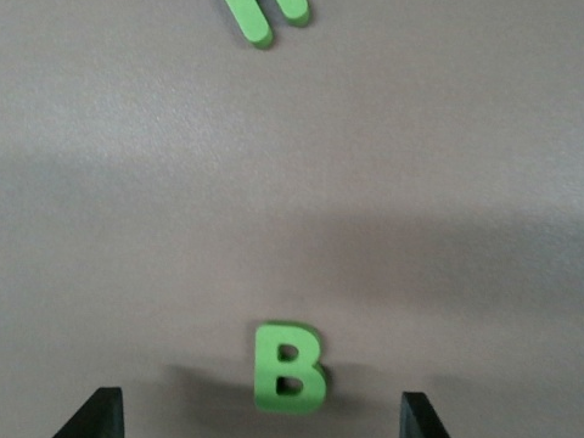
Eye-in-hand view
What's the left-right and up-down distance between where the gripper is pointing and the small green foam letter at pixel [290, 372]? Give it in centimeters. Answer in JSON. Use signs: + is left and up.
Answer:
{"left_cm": -1.0, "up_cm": 1.5}
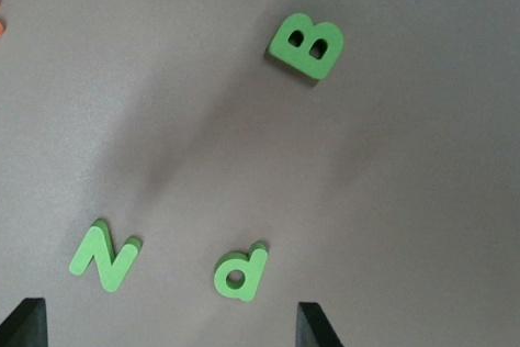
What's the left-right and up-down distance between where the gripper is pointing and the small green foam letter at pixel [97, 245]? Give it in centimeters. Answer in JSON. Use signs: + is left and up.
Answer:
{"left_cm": 4.4, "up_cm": 1.2}
